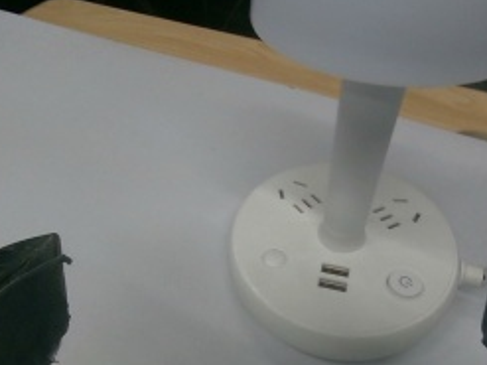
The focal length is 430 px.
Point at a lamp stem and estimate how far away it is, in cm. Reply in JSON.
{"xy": [367, 103], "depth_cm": 15.4}
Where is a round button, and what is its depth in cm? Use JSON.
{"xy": [407, 285], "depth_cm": 20.0}
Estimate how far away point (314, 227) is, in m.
0.227
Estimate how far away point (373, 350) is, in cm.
19.2
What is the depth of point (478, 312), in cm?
22.3
